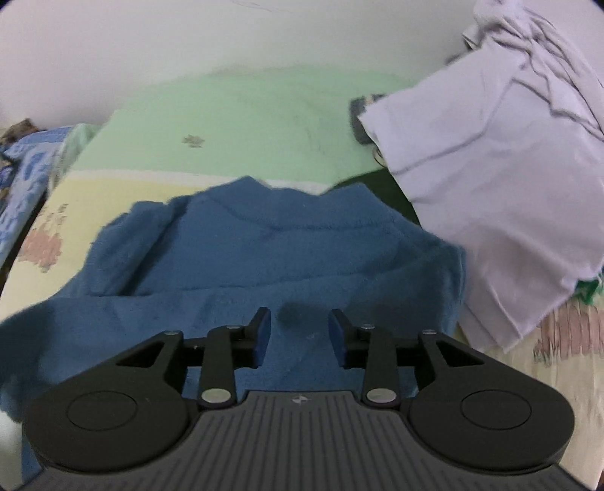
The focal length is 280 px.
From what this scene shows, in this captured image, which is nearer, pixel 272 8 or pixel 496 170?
pixel 496 170

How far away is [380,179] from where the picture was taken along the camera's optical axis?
249mm

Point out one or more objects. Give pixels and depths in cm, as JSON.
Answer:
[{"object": "fleece", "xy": [264, 257], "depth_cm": 21.0}]

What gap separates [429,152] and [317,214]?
115 mm

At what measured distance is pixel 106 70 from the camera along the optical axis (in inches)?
15.38

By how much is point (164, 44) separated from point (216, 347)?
0.51 meters

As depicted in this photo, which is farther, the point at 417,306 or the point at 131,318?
the point at 131,318

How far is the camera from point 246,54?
361 millimetres

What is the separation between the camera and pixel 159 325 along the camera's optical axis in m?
0.19

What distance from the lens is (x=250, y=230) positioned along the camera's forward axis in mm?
222

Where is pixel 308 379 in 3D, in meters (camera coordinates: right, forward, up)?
(0.004, 0.163, -0.083)

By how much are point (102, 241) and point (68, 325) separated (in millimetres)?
84

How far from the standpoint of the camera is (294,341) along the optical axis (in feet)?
0.58

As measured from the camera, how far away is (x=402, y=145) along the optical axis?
231mm

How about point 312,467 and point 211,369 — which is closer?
point 312,467

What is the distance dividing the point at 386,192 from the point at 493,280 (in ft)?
0.39

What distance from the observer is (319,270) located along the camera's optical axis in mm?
199

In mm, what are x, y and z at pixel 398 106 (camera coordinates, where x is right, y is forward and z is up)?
(91, 233, 135)
